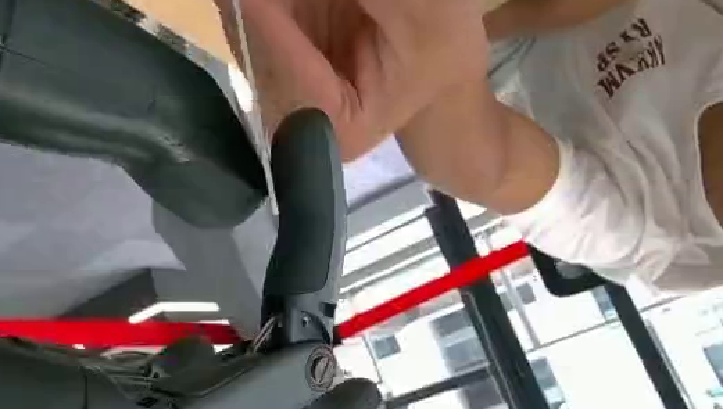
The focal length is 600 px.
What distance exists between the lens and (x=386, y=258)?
159.19 inches

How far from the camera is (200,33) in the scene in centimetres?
46.5

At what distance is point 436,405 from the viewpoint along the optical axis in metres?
3.685

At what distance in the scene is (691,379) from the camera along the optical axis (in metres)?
3.523

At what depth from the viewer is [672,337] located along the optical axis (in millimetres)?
3588

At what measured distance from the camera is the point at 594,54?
77.6 centimetres

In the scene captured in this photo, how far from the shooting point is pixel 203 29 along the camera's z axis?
46.1cm

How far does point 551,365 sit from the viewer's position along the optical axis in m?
3.612
